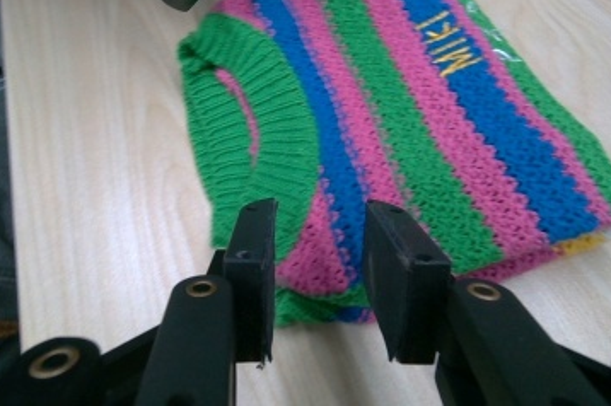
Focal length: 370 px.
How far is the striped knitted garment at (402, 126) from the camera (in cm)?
13.6
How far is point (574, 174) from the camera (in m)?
0.113
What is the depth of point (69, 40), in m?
0.203
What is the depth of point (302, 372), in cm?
11.9
